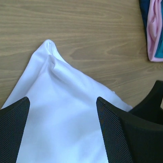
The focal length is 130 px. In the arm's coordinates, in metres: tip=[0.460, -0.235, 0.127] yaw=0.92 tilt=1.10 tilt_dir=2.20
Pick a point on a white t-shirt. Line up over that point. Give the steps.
White t-shirt: pixel (60, 115)
Spot straight below the gripper: (39, 101)
Gap right in the image ≈ 0.039 m
Gap up in the image ≈ -0.025 m
Image right, in the arm's axes = (cos(yaw), sin(yaw)) = (cos(0.92), sin(0.92)) = (0.606, 0.796)
Image up, in the arm's axes = (-sin(yaw), cos(yaw)) = (-0.796, 0.606)
Move = gap right × image right + gap up × image up = 0.039 × (0.606, 0.796) + (-0.025) × (-0.796, 0.606) = (0.044, 0.016) m
Target = tip + move = (0.460, -0.235) + (0.044, 0.016) = (0.504, -0.219) m
Length of the move = √(0.044² + 0.016²) = 0.047 m
Lined up already (within 0.02 m)? 0.047 ≥ 0.02, so no
